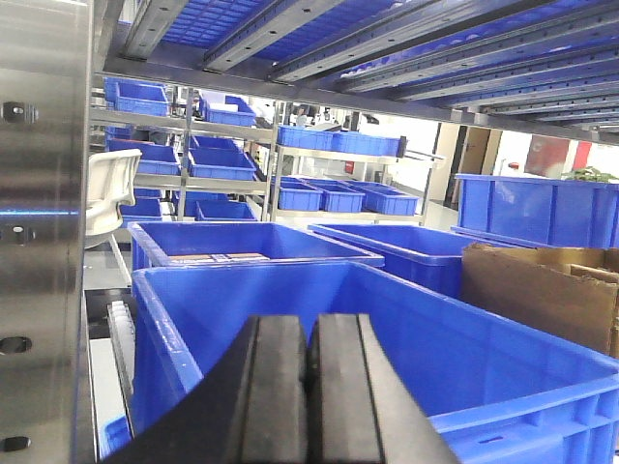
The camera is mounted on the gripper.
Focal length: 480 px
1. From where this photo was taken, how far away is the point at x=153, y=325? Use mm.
Maybe 372 millimeters.
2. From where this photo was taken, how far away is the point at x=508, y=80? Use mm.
Maybe 895 millimeters.
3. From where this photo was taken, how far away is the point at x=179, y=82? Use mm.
Maybe 971 millimeters.
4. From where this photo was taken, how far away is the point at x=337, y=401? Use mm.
Maybe 82 millimeters.
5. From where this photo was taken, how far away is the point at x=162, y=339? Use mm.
Maybe 356 millimeters.
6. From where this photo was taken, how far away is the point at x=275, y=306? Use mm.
Maybe 678 millimeters.
